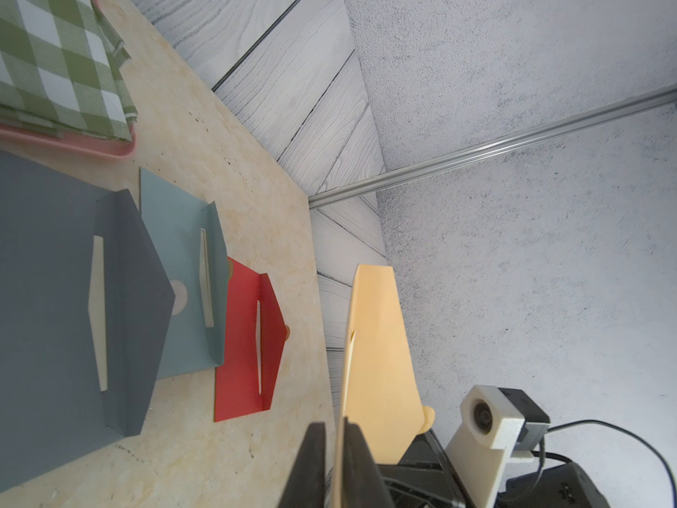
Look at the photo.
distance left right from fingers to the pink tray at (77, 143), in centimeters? 22.1 centimeters left
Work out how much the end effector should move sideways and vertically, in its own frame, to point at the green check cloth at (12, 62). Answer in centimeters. 23.1 centimeters left, 12.1 centimeters up
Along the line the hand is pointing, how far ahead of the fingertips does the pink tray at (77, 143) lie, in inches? 8.3 inches
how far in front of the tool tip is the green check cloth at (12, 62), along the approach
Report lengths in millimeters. 190 millimeters
